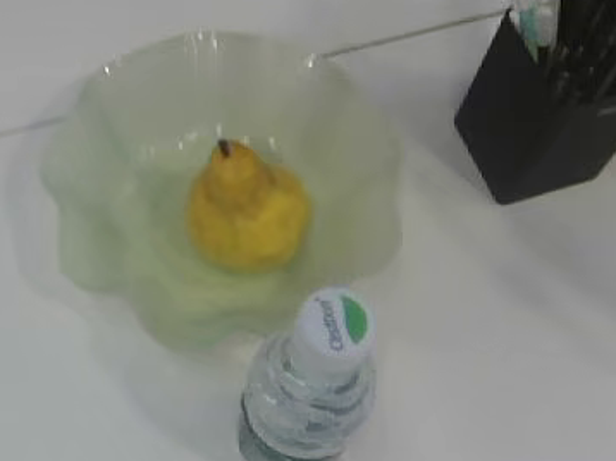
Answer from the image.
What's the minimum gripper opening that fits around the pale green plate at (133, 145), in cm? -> 21cm.
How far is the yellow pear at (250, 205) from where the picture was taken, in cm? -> 49cm.
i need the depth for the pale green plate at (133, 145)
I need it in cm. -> 55cm.
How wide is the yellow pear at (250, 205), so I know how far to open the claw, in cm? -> 7cm.
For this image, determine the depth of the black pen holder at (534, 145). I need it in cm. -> 51cm.
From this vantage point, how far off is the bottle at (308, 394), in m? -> 0.36m.
